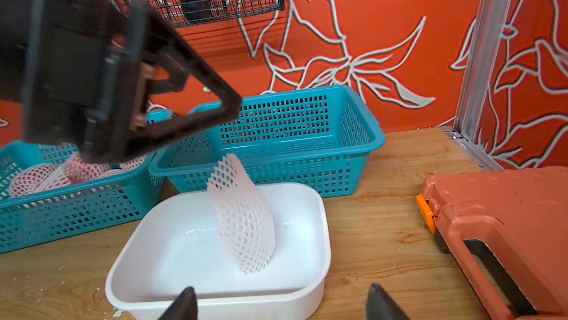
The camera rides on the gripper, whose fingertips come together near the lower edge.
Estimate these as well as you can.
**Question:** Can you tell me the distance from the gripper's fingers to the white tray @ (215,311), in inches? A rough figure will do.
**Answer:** 7 inches

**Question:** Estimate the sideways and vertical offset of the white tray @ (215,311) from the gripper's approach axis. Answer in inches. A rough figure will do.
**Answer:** left: 3 inches and down: 6 inches

